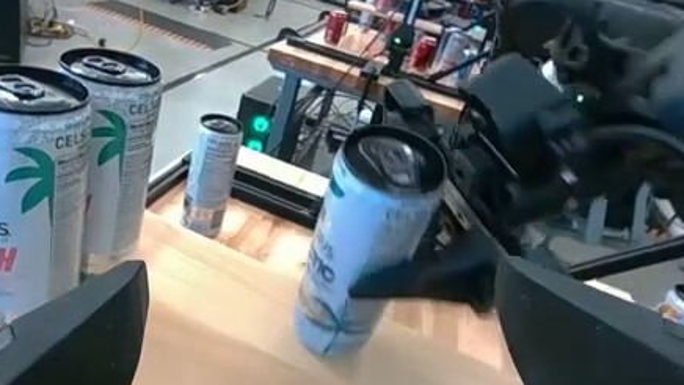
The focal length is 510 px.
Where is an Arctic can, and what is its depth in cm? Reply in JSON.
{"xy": [218, 139], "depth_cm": 61.9}
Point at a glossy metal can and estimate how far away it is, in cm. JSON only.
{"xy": [338, 18], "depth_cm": 199.9}
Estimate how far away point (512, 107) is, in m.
0.25
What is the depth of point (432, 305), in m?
0.67
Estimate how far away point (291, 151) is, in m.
2.30
